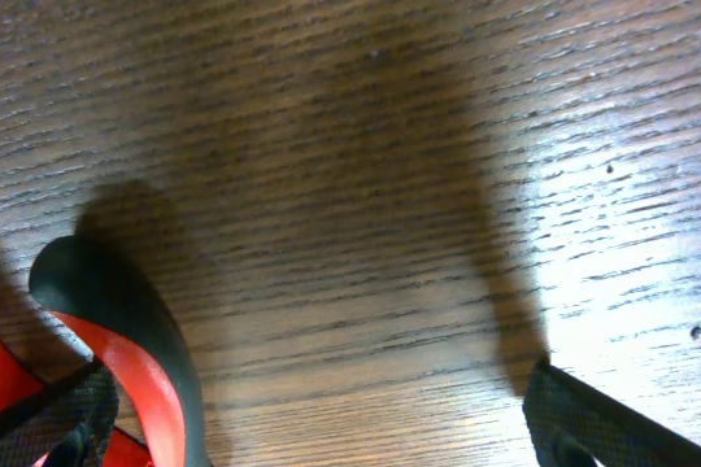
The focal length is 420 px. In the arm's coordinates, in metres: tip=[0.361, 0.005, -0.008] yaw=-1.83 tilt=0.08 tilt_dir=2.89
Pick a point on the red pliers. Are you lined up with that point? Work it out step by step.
Red pliers: at (91, 287)
Going straight down, the gripper lands at: (318, 378)
Offset right in the picture ~ -0.039 m
Offset up in the picture ~ 0.033 m
Picture right, in the arm's axes = (cos(yaw), sin(yaw)) = (cos(-1.83), sin(-1.83)) = (-0.256, -0.967)
Picture up, in the arm's axes = (-sin(yaw), cos(yaw)) = (0.967, -0.256)
Move = offset right * picture right + offset up * picture up = -0.039 * (-0.256, -0.967) + 0.033 * (0.967, -0.256) = (0.042, 0.029) m
Goal = tip + move = (0.361, 0.005) + (0.042, 0.029) = (0.403, 0.034) m
Length of the move = sqrt(0.042**2 + 0.029**2) = 0.051 m
Lined up (within 0.02 m)? 0.051 >= 0.02, so no
